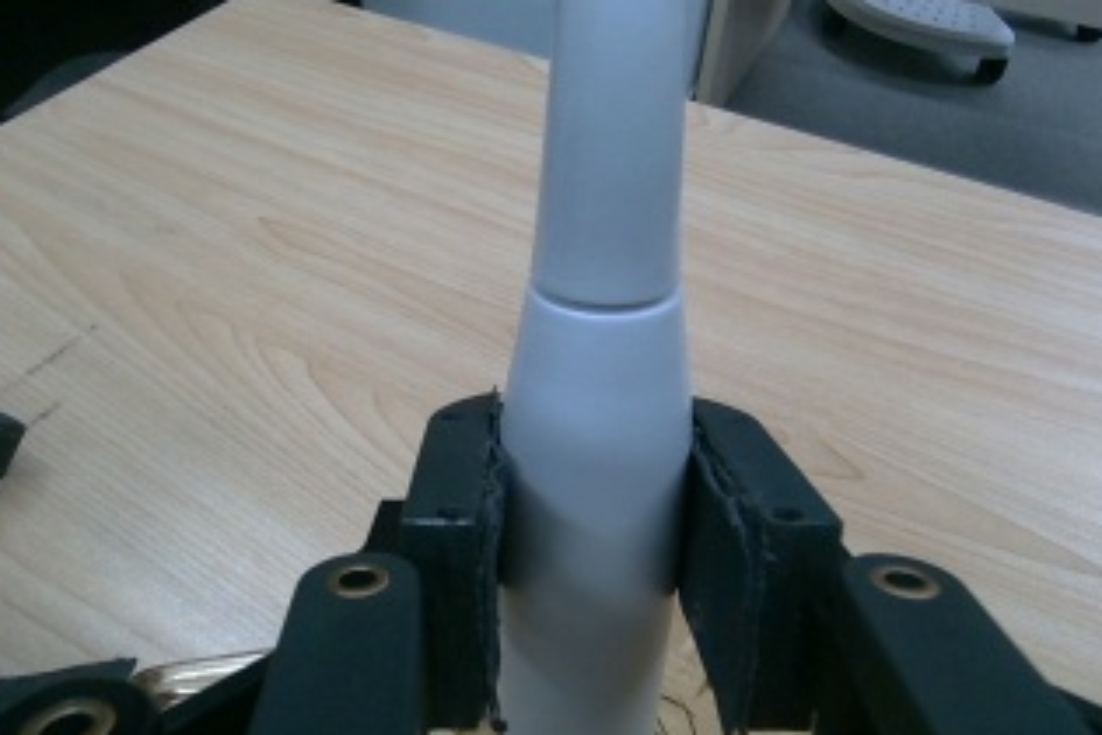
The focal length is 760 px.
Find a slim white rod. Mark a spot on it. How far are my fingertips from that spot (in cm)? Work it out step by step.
Where the fingertips would meet: pixel (583, 453), depth ≈ 11.2 cm
Slim white rod: pixel (599, 372), depth ≈ 8.4 cm
Forward = object depth - fingertip depth = 8.4 - 11.2 = -2.8 cm
Right of the fingertips ≈ 0.0 cm
Down from the fingertips ≈ -1.1 cm
Straight-line distance = sqrt(forward^2 + right^2 + down^2) = sqrt((-2.8)^2 + 0.0^2 + (-1.1)^2) = 3.0 cm
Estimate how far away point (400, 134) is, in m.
0.36
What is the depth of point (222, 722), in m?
0.07
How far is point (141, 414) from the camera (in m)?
0.26
